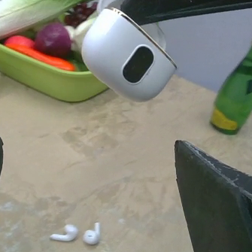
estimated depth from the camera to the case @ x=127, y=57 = 5.6 inches
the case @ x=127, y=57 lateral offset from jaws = Right 0.8 inches
